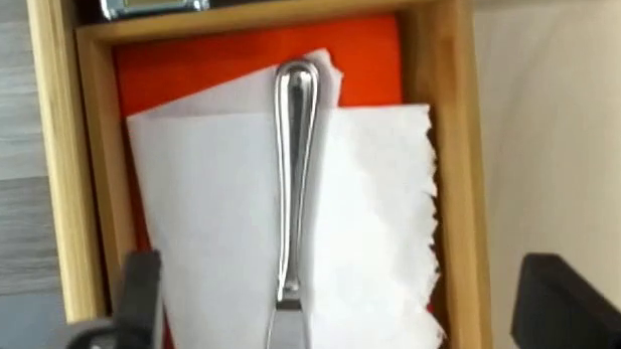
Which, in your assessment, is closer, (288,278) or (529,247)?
(288,278)

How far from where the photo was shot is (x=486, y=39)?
36.1 cm

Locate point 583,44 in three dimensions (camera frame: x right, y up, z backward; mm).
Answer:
(124, 59, -366)

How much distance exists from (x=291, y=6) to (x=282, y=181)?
0.270 ft

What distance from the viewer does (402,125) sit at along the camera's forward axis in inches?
13.36

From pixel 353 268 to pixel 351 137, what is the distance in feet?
0.199

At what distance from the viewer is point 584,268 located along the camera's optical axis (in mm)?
380

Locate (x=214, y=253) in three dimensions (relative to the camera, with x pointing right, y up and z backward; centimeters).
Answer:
(-4.5, -3.7, -34.0)

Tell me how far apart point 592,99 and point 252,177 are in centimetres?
16.4

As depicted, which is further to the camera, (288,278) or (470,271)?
(288,278)

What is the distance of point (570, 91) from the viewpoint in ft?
1.208

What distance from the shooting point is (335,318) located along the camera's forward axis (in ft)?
1.146

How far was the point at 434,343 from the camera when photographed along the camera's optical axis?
0.354 meters

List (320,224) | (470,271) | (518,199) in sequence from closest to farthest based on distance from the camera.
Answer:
(470,271), (320,224), (518,199)

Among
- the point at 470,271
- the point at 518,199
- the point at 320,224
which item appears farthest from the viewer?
the point at 518,199

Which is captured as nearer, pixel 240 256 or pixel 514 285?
pixel 240 256

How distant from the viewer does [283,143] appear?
337 mm

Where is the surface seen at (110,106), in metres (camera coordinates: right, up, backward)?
(-0.087, 0.030, -0.312)

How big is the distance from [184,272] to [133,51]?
0.341ft

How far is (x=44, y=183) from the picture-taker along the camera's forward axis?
104.6 cm

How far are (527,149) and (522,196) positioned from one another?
2.3 cm

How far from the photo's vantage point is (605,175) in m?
0.375

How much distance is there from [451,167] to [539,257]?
0.537ft
